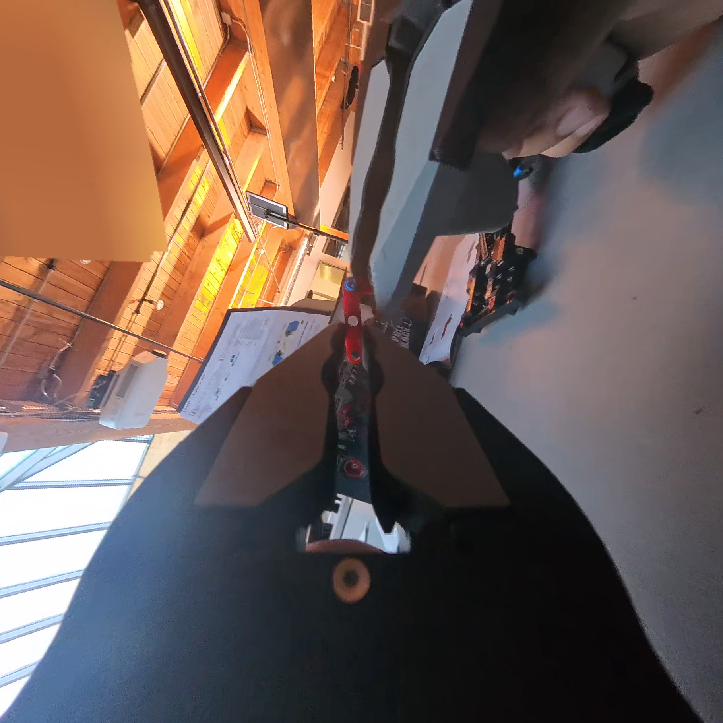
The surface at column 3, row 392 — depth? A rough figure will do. 263 cm
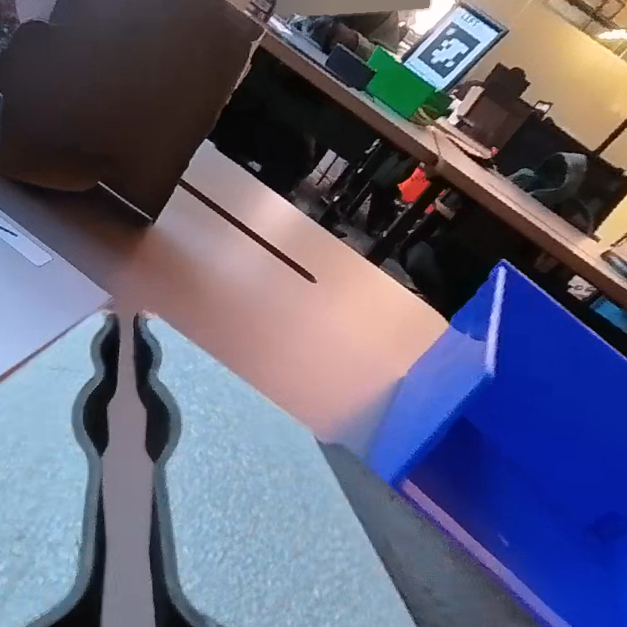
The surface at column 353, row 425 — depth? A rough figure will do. 42 cm
